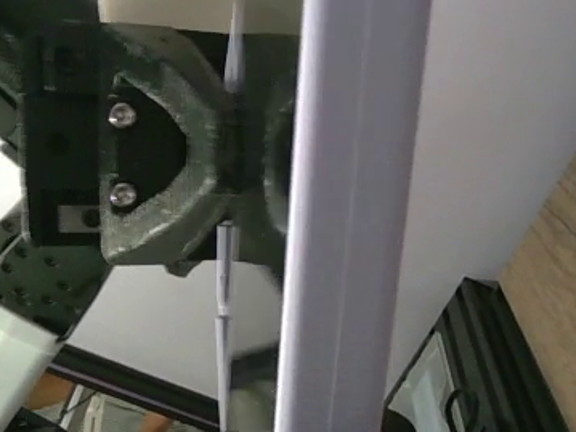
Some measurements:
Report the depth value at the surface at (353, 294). about 6.7 cm
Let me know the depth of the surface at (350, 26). about 6.1 cm
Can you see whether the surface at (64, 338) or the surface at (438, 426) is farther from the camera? the surface at (438, 426)
